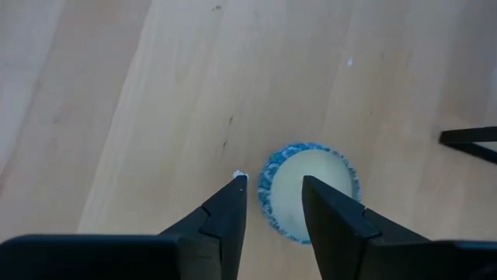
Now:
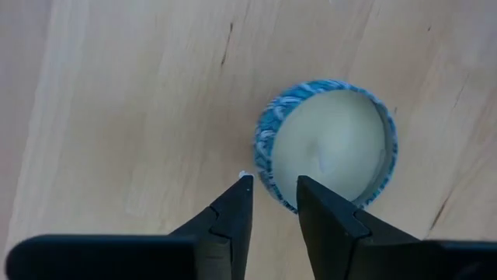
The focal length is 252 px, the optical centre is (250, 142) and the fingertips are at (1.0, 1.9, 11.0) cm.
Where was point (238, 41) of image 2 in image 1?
[236, 127]
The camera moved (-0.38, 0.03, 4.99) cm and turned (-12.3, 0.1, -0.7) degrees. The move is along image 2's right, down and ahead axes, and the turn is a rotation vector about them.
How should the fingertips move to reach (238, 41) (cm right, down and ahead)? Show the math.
In image 1: (236, 127)
Lens distortion: small
Corrected for the turn = (236, 127) rotated by (12.3, -0.1, 0.7) degrees = (236, 71)
Parallax in y = 71 - 41 = 30 px
Pixels from centre = 71 - 142 = -71 px
Depth = (focal length * move down - pixels from centre * move ahead) / parallax = (252 * 0.03 - (-71) * 4.99) / 30 = (7.56 - (-354.29)) / 30 = 361.85 / 30 = 12.1 cm
Right of the camera = (x - centre x) * depth / focal length = (238 - 250) * 12.1 / 252 = -0.6 cm
Down from the camera = (y - centre y) * depth / focal length = (41 - 142) * 12.1 / 252 = -4.8 cm
From the fingertips = (right, down, depth) - fingertips = (-0.6, -4.8, 12.1) - (1.0, 1.9, 11.0) = (-1.6, -6.7, 1.1) cm
Would closing now pinch that exact spot? no
